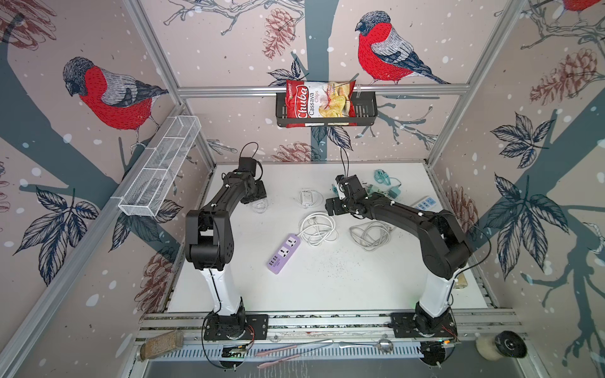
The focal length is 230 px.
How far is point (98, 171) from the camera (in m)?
0.628
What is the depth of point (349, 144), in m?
1.223
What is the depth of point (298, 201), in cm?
107.5
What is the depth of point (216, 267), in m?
0.529
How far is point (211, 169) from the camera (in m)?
1.279
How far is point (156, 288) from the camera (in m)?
0.828
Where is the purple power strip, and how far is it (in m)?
(283, 254), 0.880 m
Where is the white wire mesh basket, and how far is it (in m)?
(149, 189), 0.730 m
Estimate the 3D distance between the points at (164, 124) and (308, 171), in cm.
71.0
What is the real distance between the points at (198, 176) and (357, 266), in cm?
89.9
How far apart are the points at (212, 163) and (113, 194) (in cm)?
62.9
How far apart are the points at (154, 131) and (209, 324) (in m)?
0.711
